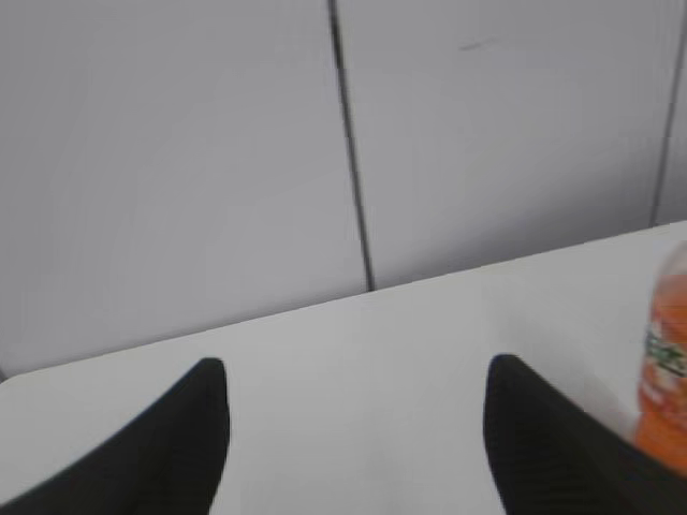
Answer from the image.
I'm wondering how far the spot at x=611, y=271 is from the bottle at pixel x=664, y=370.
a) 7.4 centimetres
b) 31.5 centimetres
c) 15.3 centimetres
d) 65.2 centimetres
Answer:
b)
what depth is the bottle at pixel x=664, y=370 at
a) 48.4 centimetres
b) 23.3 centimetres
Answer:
b)
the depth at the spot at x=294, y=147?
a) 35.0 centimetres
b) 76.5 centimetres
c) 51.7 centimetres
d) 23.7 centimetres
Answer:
c)
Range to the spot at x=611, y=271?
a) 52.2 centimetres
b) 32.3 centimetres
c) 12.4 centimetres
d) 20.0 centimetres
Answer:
a)
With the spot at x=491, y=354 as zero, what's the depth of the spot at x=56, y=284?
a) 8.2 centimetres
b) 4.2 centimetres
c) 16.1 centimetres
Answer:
a)
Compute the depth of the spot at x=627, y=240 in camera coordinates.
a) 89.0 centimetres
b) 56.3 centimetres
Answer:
b)
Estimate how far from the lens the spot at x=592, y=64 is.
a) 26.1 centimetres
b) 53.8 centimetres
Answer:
b)
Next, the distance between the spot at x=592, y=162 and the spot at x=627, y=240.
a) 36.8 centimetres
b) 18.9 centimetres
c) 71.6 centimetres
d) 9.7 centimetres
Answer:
d)
